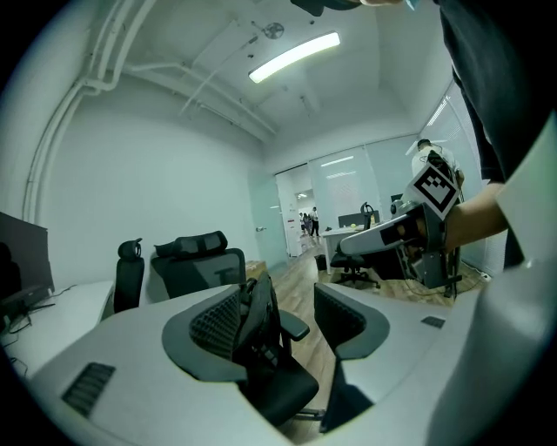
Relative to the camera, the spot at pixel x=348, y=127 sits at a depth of 2.35 meters.
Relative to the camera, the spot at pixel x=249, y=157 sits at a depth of 2.87 meters.
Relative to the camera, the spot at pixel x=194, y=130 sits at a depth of 1.74 meters.
